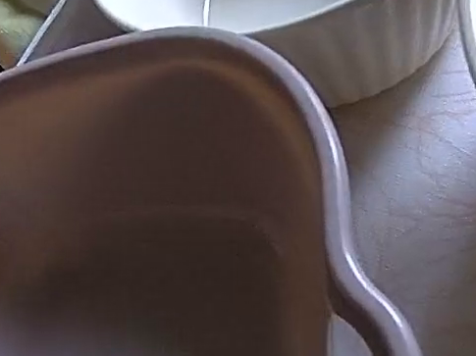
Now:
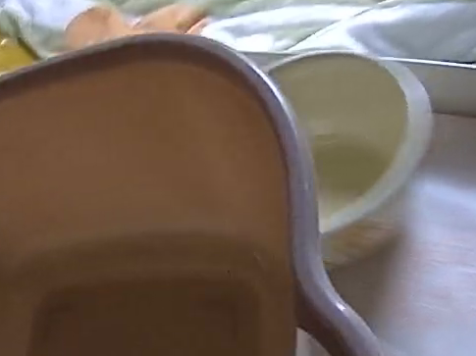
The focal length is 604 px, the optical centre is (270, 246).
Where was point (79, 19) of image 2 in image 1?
out of view
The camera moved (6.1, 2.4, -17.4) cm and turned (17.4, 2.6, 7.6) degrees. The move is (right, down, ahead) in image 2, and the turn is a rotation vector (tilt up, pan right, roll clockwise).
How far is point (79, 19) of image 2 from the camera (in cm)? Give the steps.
In image 1: out of view, so can't triangulate
Depth ≈ 83.7 cm
